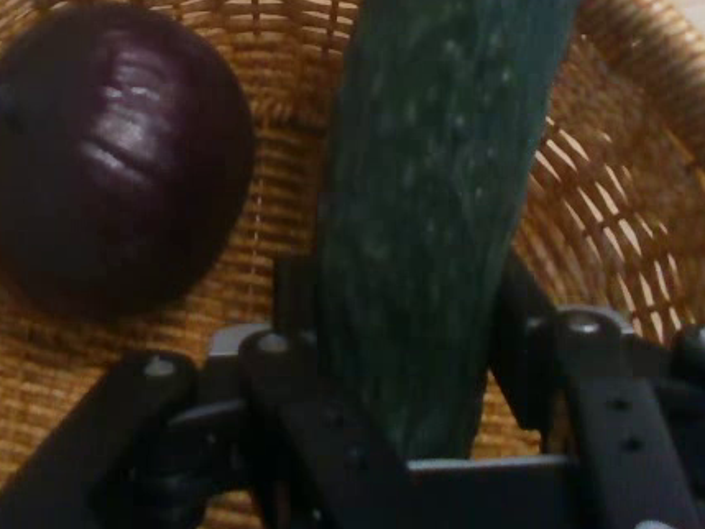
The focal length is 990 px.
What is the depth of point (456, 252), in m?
0.151
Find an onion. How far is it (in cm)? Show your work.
Location: (99, 158)
Endpoints: (44, 20), (140, 312)
Size in pixels = √((140 − 44)² + (312 − 20)²) = 307 px
Actual size ≈ 7.3 cm
Distance = focal length × actual size ÷ size in pixels = 990 × 7.3 ÷ 307 = 23.5 cm
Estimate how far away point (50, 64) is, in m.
0.226
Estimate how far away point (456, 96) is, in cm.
14.4
